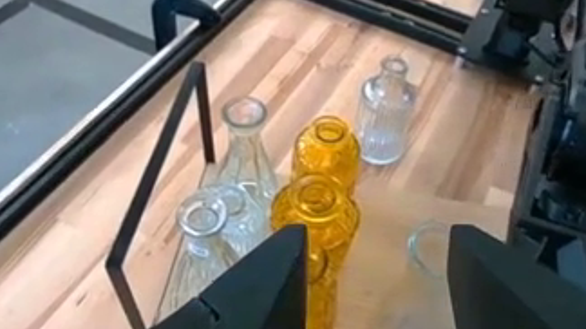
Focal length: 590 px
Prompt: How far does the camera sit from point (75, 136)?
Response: That's 66.3 centimeters.

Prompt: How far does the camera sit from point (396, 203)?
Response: That's 58.8 centimeters.

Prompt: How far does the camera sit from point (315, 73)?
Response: That's 77.8 centimeters.

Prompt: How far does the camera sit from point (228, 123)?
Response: That's 47.3 centimeters.

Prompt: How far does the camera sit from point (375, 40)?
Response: That's 82.9 centimeters.

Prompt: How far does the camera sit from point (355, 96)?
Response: That's 75.1 centimeters.

